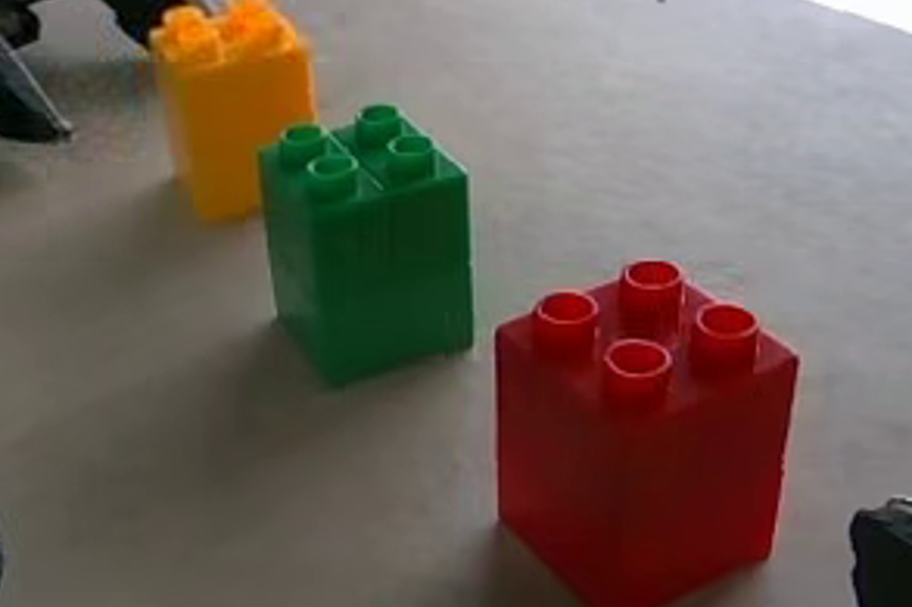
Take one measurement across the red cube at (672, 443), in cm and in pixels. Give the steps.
Actual size: about 4.2 cm
Edge pixels: (496, 443), (789, 443)
Size in the image = 789 - 496 = 293 px
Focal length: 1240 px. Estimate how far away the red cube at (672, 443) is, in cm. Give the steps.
Depth = focal length * actual size / size in the image = 1240 * 4.2 / 293 = 17.8 cm
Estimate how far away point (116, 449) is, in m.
0.23
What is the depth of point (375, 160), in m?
0.23
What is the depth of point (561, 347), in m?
0.17
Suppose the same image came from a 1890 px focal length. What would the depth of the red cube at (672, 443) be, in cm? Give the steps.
Depth = focal length * actual size / size in the image = 1890 * 4.2 / 293 = 27.1 cm
